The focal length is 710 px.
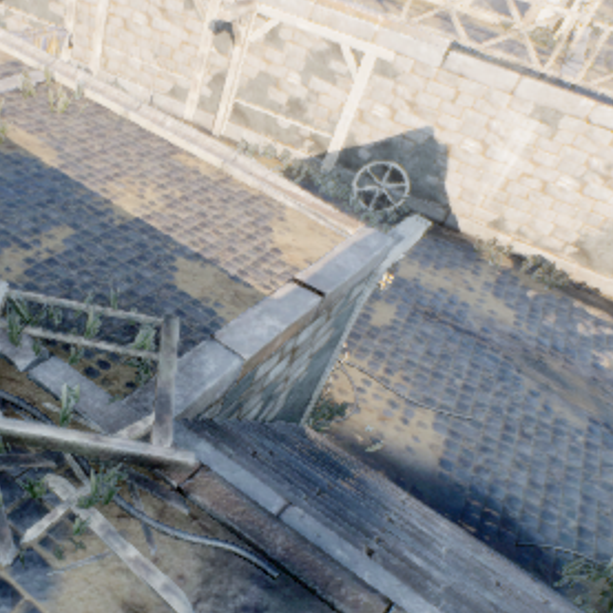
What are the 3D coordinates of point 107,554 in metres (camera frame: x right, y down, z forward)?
(-1.15, 1.44, 3.84)

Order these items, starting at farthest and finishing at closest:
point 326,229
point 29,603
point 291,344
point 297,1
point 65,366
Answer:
1. point 297,1
2. point 326,229
3. point 291,344
4. point 65,366
5. point 29,603

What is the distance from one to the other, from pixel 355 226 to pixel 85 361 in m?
3.94

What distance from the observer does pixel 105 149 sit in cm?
797

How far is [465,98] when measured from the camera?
52.0ft

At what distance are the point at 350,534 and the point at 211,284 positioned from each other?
267cm

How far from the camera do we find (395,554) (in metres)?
5.36

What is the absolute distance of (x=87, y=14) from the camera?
17283 millimetres

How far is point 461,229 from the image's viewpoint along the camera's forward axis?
1694 centimetres

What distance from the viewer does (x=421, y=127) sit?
16328 millimetres

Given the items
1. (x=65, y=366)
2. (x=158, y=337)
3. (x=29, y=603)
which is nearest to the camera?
(x=29, y=603)

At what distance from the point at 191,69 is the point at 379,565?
586 inches

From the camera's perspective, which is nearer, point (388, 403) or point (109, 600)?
point (109, 600)

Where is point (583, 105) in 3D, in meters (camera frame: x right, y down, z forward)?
(4.90, -3.62, 15.24)

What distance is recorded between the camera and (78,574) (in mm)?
3703

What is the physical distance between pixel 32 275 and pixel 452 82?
11935 mm

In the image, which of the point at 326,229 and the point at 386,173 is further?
the point at 386,173

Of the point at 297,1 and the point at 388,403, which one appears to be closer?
the point at 388,403

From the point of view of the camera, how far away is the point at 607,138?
15.5 meters

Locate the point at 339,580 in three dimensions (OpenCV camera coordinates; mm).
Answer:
(183, 1671, 4261)

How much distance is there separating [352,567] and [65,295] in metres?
3.14

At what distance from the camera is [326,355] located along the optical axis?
8.83m

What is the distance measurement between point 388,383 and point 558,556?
3.40 m
